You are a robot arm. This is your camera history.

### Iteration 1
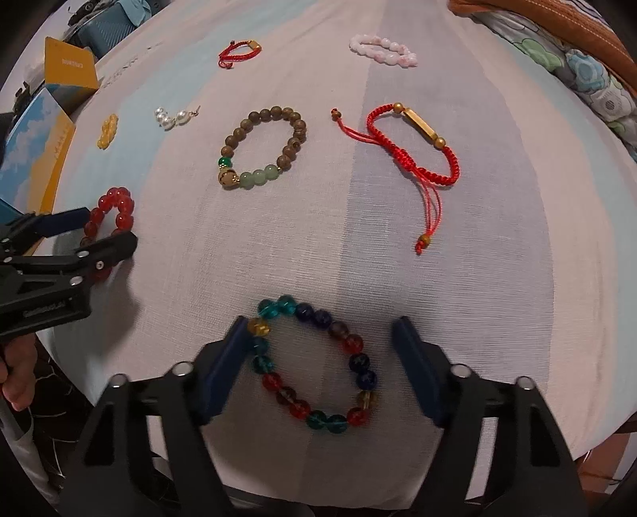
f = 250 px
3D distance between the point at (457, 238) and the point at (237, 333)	4.7 inches.
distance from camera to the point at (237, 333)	3.7 inches.
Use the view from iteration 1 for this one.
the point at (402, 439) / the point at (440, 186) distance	5.5 inches.
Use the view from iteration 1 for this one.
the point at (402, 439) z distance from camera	3.7 inches.

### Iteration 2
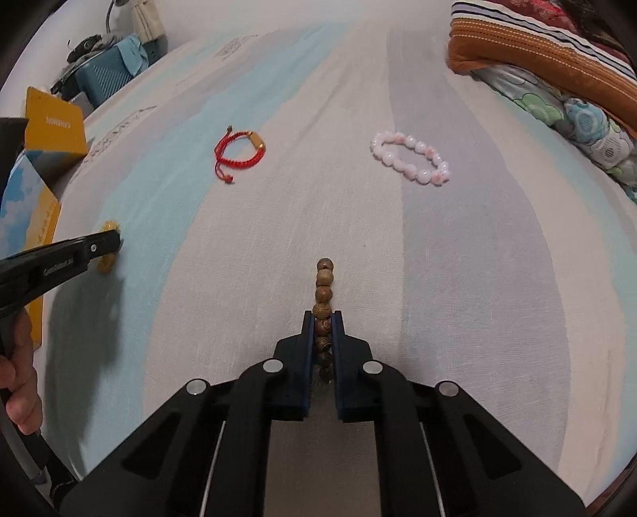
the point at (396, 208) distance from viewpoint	6.7 inches.
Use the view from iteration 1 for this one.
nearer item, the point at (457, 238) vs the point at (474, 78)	The point at (457, 238).
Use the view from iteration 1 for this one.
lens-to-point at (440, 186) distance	5.1 inches.

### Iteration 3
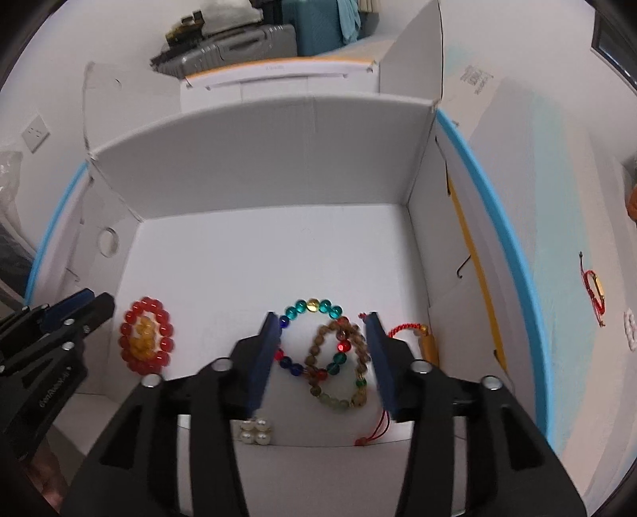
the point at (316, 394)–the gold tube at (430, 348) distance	3.7 inches.

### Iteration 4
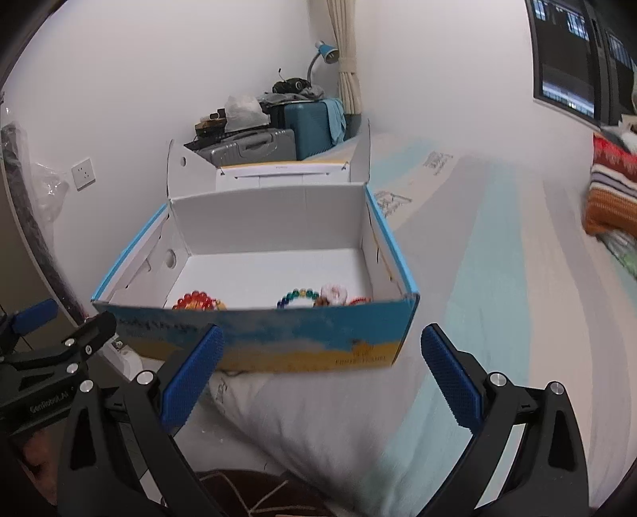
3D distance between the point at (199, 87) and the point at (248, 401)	45.1 inches.
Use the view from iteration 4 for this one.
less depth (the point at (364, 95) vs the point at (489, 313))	The point at (489, 313).
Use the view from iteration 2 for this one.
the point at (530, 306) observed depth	5.1 inches.
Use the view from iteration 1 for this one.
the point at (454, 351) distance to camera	4.1 inches.
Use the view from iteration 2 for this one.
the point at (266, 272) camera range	5.6 inches.
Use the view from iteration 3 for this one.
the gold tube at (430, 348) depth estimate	6.8 inches.
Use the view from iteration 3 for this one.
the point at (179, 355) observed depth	6.9 inches.
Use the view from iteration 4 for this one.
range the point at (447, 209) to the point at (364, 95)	39.4 inches.
